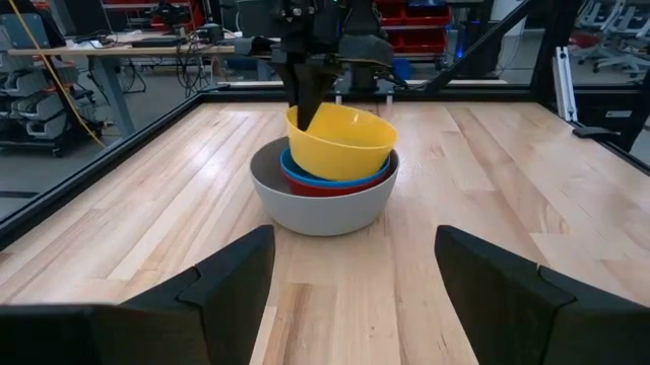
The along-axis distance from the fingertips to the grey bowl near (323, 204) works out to 18cm.
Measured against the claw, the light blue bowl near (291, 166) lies left.
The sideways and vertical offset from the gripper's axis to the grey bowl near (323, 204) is 1cm to the left and 6cm down.
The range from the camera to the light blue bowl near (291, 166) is 35cm.
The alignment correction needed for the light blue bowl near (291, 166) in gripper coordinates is 5cm to the left and 4cm down.
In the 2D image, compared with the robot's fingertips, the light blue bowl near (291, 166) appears higher.
